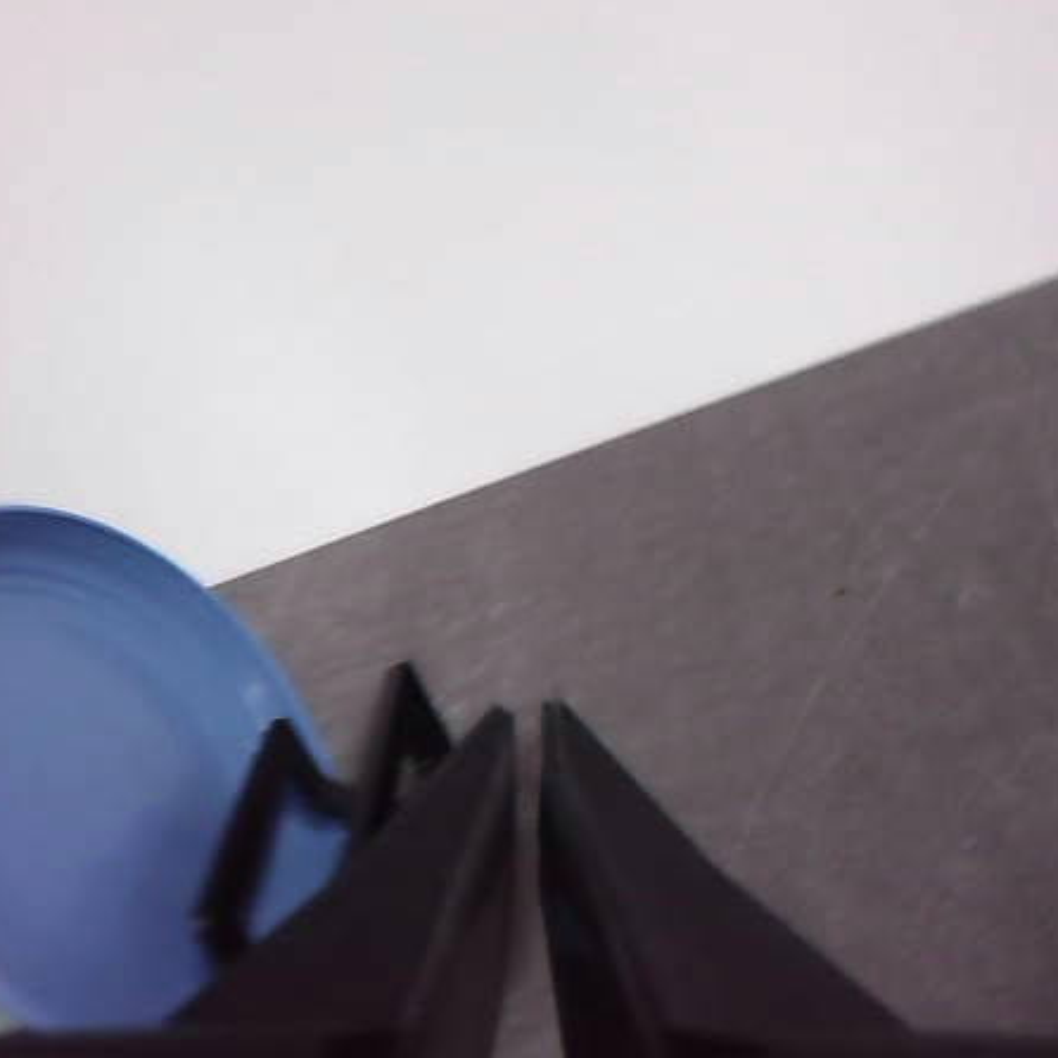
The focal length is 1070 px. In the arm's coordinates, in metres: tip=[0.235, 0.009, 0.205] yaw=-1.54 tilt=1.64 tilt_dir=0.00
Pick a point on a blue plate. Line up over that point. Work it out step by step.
Blue plate: at (62, 753)
Going straight down, the gripper lands: below the picture
Gap right in the picture ≈ -0.194 m
Gap up in the picture ≈ 0.210 m
Picture right, in the arm's axes = (cos(yaw), sin(yaw)) = (cos(-1.54), sin(-1.54)) = (0.031, -1.000)
Picture up, in the arm's axes = (-sin(yaw), cos(yaw)) = (1.000, 0.031)
Move = gap right * picture right + gap up * picture up = -0.194 * (0.031, -1.000) + 0.210 * (1.000, 0.031) = (0.204, 0.201) m
Target = tip + move = (0.235, 0.009) + (0.204, 0.201) = (0.439, 0.210) m
Length of the move = sqrt(0.204^2 + 0.201^2) = 0.286 m
Lined up already (within 0.02 m)? 0.286 >= 0.02, so no
